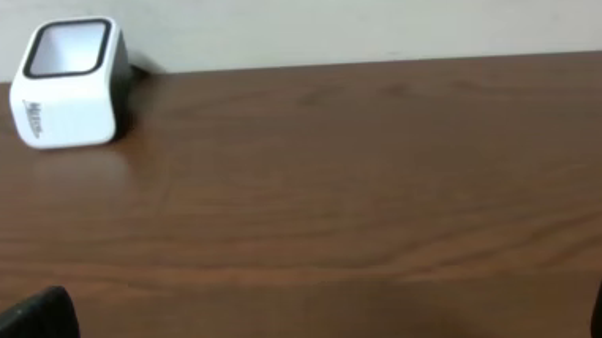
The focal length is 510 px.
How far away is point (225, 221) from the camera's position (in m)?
0.381

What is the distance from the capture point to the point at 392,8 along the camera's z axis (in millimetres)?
574

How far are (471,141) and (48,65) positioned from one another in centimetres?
39.2

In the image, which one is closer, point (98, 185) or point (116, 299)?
point (116, 299)

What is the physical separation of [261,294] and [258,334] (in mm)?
29

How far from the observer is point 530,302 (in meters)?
0.299

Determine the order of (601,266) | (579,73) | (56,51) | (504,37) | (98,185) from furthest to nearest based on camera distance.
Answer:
(504,37)
(579,73)
(56,51)
(98,185)
(601,266)

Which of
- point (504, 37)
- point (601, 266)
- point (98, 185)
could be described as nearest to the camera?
point (601, 266)

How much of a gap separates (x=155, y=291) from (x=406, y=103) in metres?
0.306

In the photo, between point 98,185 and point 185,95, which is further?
point 185,95

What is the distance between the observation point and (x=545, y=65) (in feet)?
1.873

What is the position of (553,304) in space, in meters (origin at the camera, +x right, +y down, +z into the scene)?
(0.149, 0.079, 0.297)

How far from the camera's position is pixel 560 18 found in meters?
0.582

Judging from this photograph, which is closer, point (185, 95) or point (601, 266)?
point (601, 266)

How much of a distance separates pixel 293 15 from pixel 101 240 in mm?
333

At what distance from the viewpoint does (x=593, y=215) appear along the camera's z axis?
35.8 centimetres

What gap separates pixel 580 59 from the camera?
583 mm

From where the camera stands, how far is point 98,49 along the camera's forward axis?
490mm

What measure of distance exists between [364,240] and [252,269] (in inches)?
3.07

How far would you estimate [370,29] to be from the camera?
1.927ft

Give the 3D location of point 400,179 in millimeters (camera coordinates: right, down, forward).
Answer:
(80, 8, 409)

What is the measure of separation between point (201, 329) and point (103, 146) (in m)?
0.246

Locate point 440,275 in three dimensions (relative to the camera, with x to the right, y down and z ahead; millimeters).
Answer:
(88, 67, 322)
